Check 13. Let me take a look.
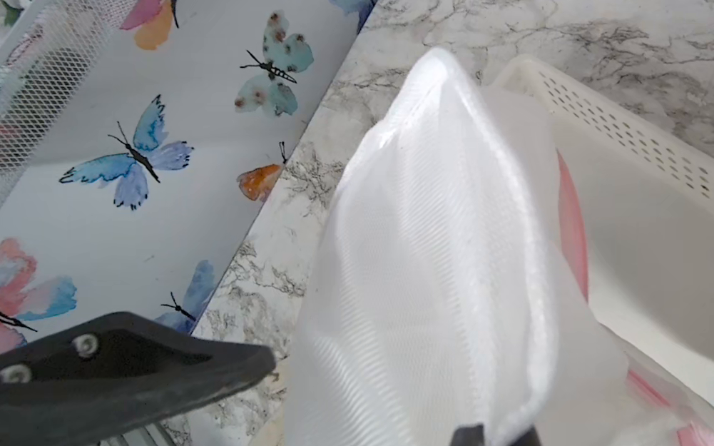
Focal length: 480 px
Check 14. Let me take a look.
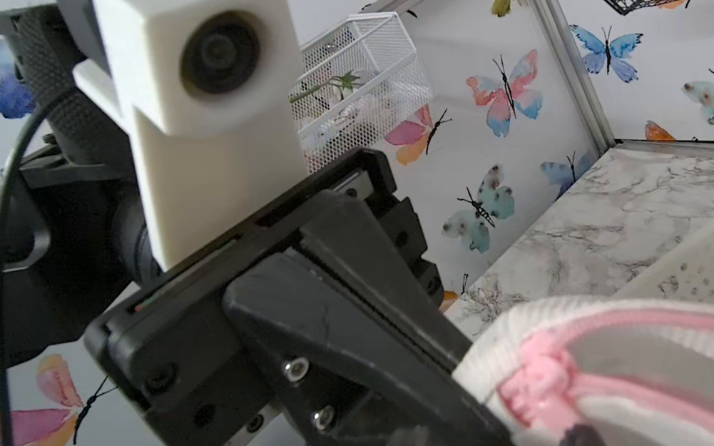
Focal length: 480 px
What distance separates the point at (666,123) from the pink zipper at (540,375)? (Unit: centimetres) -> 75.5 cm.
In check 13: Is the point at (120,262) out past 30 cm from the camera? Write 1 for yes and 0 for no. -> 1
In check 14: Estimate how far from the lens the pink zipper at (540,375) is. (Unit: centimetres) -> 9.6 cm.
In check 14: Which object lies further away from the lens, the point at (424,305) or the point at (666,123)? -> The point at (666,123).
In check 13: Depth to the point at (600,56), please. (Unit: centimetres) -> 46.3 cm.
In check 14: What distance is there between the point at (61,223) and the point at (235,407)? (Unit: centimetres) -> 10.8 cm.
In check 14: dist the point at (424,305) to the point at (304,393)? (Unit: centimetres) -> 4.4 cm.
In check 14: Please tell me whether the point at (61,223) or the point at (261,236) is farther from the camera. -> The point at (61,223).
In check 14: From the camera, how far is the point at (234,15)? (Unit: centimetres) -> 10.5 cm.
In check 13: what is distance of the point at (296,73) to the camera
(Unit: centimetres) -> 78.0 cm.
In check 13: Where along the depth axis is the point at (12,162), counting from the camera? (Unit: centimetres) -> 48.0 cm.
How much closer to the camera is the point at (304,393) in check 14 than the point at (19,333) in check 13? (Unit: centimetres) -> 55.6 cm.
